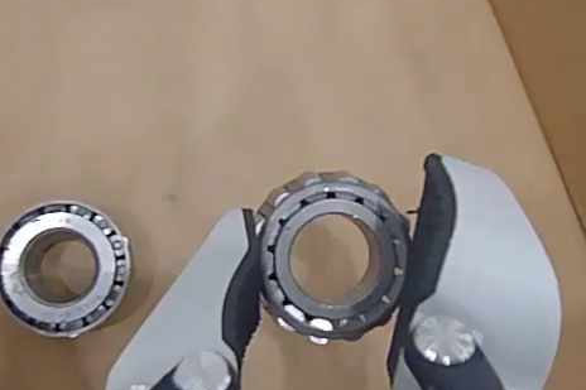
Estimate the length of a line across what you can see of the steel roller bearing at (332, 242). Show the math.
Physical size ~ 3.4 cm
Endpoints: (326, 173), (341, 341)
Size in pixels = sqrt((341 - 326)**2 + (341 - 173)**2) = 169 px
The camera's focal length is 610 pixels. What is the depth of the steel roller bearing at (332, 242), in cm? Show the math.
Depth = focal length * physical size / size in pixels = 610 * 3.4 / 169 = 12.3 cm
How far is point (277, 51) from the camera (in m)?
0.19
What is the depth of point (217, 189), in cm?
18.7
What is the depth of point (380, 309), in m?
0.12
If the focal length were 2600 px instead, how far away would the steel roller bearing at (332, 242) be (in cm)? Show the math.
Depth = focal length * physical size / size in pixels = 2600 * 3.4 / 169 = 52.3 cm
